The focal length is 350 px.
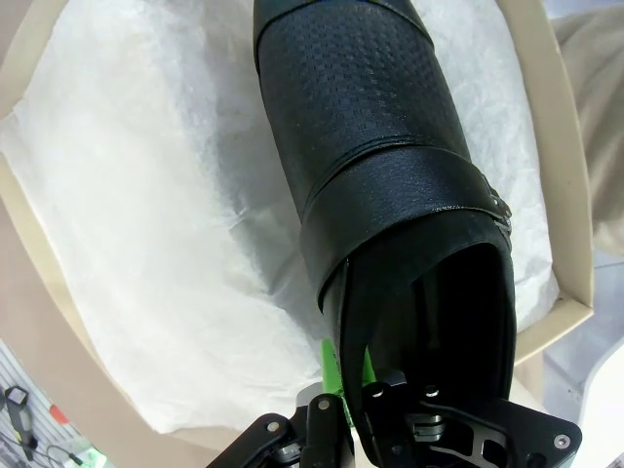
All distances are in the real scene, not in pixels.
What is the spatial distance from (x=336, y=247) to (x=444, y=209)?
0.031m

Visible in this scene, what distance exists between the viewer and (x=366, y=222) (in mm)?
93

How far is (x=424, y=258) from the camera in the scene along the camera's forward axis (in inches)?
3.50

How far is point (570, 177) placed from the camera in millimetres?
190

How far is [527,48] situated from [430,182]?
0.527 feet

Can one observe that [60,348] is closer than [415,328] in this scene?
No

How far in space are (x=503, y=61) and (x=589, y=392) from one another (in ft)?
1.980

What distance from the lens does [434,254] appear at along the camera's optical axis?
0.291 feet

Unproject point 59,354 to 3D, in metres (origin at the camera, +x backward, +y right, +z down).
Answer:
(-0.329, -0.310, 0.121)

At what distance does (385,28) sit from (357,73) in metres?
0.022

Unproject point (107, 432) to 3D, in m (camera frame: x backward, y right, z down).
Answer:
(-0.379, -0.291, 0.246)

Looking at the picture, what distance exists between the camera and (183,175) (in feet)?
0.569

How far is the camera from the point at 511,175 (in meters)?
0.200

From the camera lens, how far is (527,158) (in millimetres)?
199

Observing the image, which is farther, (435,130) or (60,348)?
(60,348)

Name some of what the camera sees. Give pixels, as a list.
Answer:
- small metal buckle (498, 208)

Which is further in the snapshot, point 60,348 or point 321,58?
point 60,348

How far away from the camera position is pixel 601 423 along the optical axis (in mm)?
536
